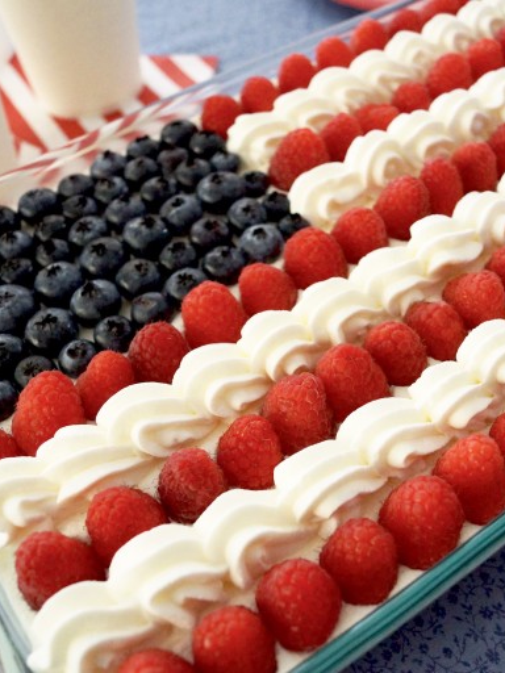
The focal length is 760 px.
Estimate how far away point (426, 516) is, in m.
0.191
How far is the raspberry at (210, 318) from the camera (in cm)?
24.5
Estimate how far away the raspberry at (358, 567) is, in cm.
19.8
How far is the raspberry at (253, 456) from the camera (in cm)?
21.4
